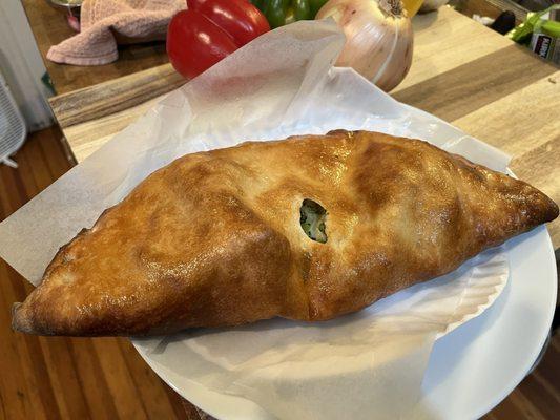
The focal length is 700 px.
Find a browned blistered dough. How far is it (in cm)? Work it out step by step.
Pixel: (262, 239)
Edges: (14, 311), (535, 189)
Apparent size = sqrt((535 - 14)**2 + (311 - 189)**2) = 535 px
Actual size ~ 31.0 cm
Depth = focal length * actual size / apparent size = 700 * 31.0 / 535 = 40.6 cm
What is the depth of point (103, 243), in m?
0.398
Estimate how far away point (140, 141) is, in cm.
47.7
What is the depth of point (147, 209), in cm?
41.2
